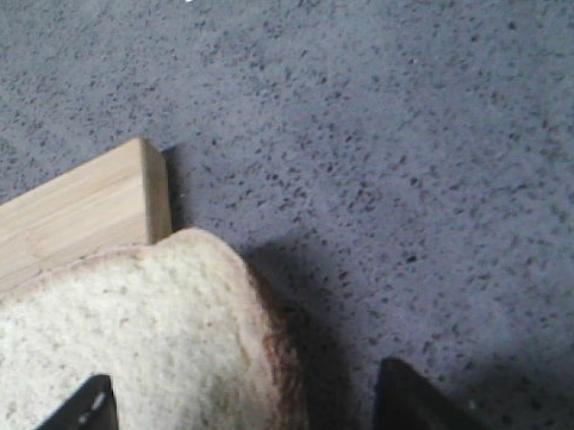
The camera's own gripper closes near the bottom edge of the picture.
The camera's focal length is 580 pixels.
The bread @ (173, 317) — left of the gripper or not?
Yes.
How much more must the gripper move forward for its fingers to be level with the bread? In metres, please. A rough figure will do.
0.04 meters.
